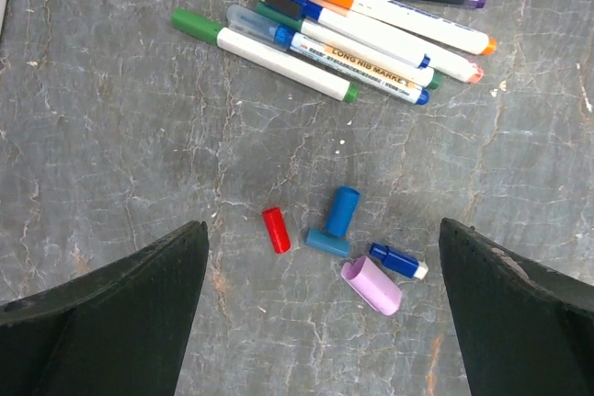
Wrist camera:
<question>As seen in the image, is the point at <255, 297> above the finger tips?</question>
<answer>no</answer>
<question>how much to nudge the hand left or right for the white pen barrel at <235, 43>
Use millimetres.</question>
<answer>left: 53 mm</answer>
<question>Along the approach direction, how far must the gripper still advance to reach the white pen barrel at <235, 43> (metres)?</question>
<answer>approx. 0.137 m</answer>
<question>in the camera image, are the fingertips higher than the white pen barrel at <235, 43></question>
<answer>no</answer>
